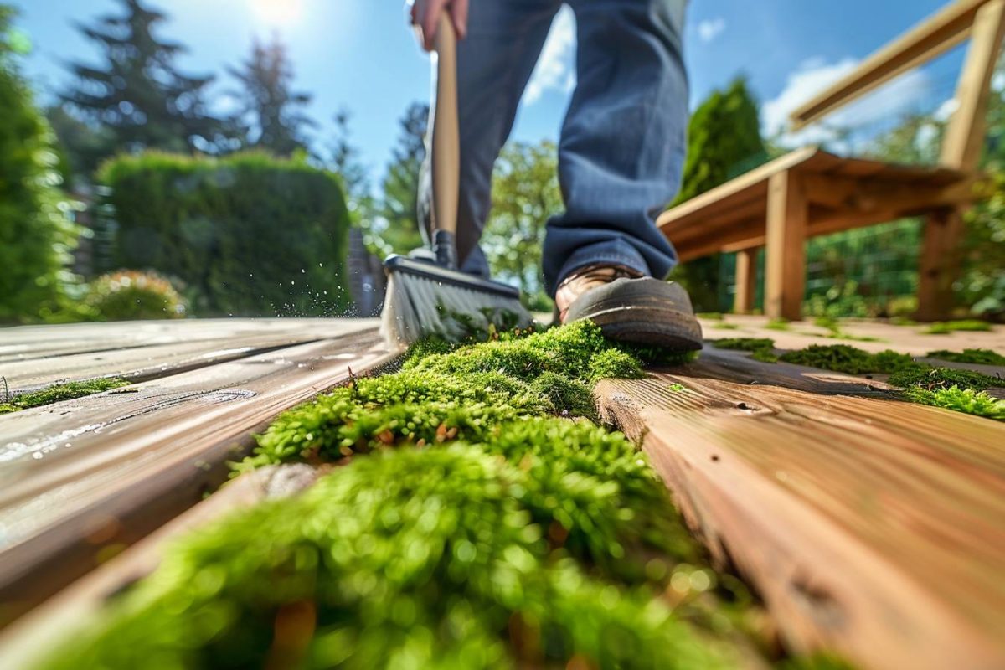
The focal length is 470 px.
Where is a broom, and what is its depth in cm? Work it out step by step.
Position in the image: (438, 271)
Opposite edges: (441, 335), (444, 12)
Apparent size = √((444 - 441)² + (335 - 12)²) = 323 px
True size ≈ 60.2 cm
Depth = focal length × true size / apparent size = 470 × 60.2 / 323 = 87.6 cm
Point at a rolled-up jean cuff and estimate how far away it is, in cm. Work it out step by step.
Position in the image: (602, 257)
Opposite edges: (548, 286), (641, 255)
Apparent size = √((641 - 548)² + (286 - 255)²) = 98 px
True size ≈ 17.2 cm
Depth = focal length × true size / apparent size = 470 × 17.2 / 98 = 82.5 cm
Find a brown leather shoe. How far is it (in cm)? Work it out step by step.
Position in the image: (629, 306)
Opposite edges: (559, 286), (700, 327)
Apparent size = √((700 - 559)² + (327 - 286)²) = 147 px
True size ≈ 19.1 cm
Depth = focal length × true size / apparent size = 470 × 19.1 / 147 = 61.1 cm
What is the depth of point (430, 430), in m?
0.374
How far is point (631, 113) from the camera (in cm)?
87.6
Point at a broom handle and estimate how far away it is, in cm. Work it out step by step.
Position in the image: (446, 144)
Opposite edges: (444, 11), (446, 265)
Apparent size = √((446 - 444)² + (265 - 11)²) = 254 px
True size ≈ 54.5 cm
Depth = focal length × true size / apparent size = 470 × 54.5 / 254 = 100.8 cm
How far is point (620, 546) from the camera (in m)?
0.284
